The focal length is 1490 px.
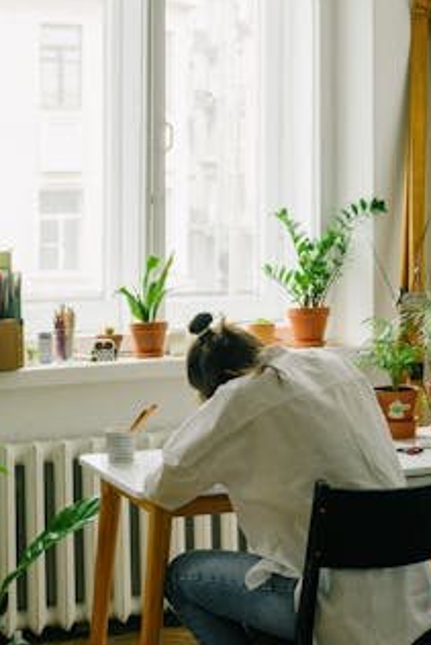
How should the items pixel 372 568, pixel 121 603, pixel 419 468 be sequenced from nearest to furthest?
pixel 372 568 → pixel 419 468 → pixel 121 603

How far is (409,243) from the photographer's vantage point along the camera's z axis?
17.3 ft

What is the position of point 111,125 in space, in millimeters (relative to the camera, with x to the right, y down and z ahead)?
(-365, -690, 5219)

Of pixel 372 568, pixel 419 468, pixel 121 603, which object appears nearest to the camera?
pixel 372 568

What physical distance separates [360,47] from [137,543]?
1908 mm

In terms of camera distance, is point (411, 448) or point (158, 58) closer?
point (411, 448)

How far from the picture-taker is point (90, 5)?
517 centimetres

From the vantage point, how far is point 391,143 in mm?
5304

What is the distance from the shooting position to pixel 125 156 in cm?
524

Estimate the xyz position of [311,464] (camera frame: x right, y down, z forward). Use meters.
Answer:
(0.21, 0.31, 3.31)

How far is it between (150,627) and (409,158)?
2.25m

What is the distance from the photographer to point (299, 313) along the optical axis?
5.23 m

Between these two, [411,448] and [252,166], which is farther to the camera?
[252,166]

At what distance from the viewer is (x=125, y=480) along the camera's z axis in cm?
374

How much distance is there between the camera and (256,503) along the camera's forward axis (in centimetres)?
337

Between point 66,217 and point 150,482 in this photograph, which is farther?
point 66,217

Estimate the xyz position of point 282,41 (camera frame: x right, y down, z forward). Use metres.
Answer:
(0.25, -1.04, 5.49)

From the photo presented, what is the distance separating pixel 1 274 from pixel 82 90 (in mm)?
814

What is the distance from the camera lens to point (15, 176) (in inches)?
201

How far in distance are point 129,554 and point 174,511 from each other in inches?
57.0

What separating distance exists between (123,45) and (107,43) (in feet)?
0.19

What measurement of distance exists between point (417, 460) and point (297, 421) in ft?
2.46

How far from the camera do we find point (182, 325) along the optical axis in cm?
534
